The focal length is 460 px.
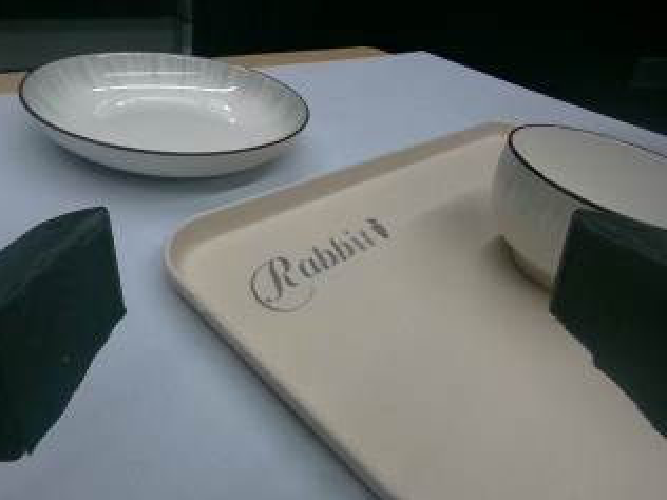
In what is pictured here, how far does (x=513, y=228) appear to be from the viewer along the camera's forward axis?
0.231m

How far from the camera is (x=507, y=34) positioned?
90.3cm

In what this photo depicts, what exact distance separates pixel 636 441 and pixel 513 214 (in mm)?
106

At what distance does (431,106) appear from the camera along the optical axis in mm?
493

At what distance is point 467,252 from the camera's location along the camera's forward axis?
0.885 feet

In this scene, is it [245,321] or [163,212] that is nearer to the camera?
[245,321]

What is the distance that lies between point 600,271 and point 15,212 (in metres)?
0.245

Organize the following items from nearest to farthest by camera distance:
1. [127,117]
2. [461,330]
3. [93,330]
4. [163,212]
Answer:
[93,330], [461,330], [163,212], [127,117]

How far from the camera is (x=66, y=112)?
29.0 cm

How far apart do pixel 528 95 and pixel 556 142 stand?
372 mm

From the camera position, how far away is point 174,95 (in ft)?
1.153

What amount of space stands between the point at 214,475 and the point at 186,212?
0.486ft

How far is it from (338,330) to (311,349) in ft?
0.057

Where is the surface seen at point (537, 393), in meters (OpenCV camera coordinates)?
(0.083, 0.059, 0.192)

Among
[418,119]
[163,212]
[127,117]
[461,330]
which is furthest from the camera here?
[418,119]

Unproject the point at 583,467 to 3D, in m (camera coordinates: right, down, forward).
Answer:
(0.089, 0.077, 0.168)

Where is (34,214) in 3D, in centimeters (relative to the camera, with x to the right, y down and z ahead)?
(-14.9, -1.8, 21.8)

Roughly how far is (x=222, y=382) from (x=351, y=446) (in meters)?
0.053

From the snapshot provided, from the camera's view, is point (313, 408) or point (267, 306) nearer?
point (313, 408)

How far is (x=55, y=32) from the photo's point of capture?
1.407 metres

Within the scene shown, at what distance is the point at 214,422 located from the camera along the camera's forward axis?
0.498ft

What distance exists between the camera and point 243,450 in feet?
0.482

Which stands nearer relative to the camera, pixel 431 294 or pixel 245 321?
pixel 245 321
